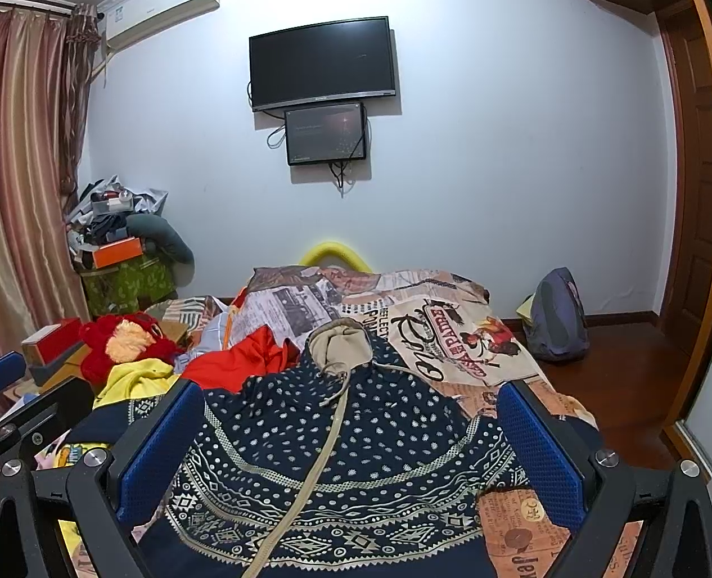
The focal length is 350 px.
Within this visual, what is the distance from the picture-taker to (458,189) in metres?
1.636

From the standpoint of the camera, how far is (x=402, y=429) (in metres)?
0.503

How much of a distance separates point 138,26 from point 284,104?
3.965ft

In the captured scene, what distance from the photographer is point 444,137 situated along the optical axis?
1.554m

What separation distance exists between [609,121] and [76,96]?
128.29 inches

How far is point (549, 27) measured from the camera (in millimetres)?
1243

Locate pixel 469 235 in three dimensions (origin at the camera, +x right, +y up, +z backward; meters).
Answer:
(0.589, 0.273, -1.711)

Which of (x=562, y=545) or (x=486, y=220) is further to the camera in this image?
(x=486, y=220)

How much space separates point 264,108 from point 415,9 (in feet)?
3.131

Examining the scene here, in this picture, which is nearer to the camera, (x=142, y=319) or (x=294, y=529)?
(x=294, y=529)

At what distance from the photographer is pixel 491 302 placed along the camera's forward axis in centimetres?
181.7

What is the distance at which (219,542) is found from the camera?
0.271m

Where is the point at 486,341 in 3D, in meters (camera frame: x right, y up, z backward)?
(0.320, -0.128, -0.803)

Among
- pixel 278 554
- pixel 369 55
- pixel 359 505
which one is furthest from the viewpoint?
pixel 369 55

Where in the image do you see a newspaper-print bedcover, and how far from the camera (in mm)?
(449, 337), 815 mm

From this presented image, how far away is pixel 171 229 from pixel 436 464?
6.092 feet

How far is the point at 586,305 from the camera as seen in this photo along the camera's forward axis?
5.723 feet

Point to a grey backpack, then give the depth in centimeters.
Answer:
(555, 317), 150.8 centimeters

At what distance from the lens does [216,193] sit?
178.4 cm
